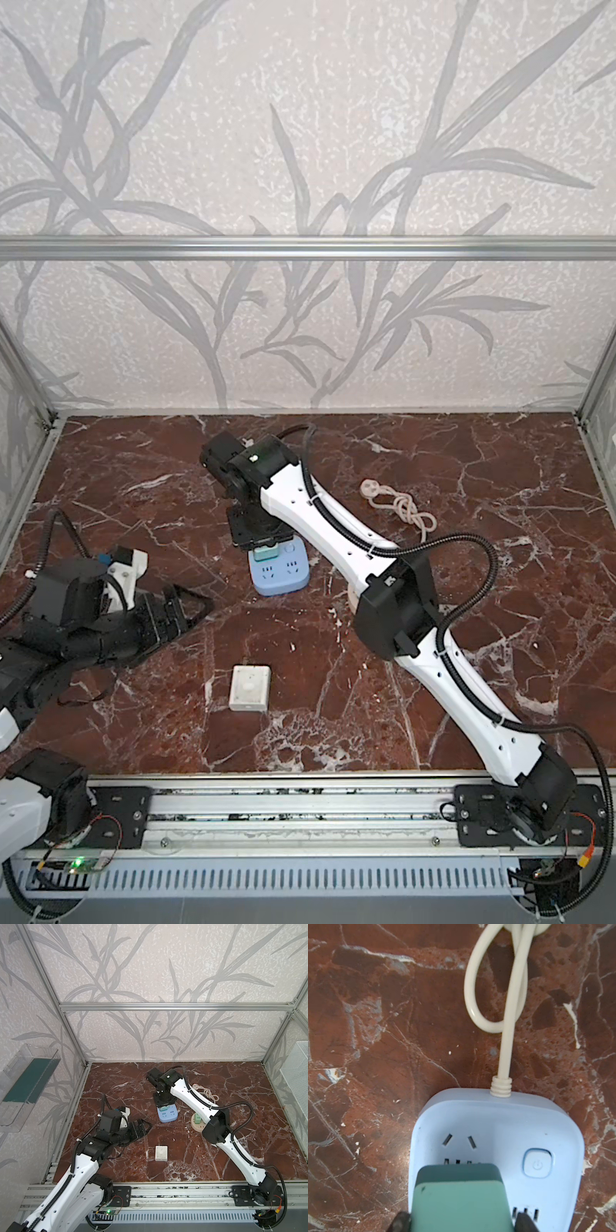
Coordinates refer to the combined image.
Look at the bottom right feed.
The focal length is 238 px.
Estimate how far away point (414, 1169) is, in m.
0.137
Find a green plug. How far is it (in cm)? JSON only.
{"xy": [460, 1204], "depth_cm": 9.5}
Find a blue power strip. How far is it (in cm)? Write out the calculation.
Pixel: (536, 1130)
Edges: (411, 1135), (580, 1183)
Size in pixels = sqrt((580 - 411)^2 + (1183 - 1135)^2) = 176 px
Physical size: about 9.8 cm
Distance from the camera = focal length * physical size / size in pixels = 238 * 9.8 / 176 = 13.3 cm
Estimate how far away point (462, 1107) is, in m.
0.127
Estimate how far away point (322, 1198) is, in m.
0.180
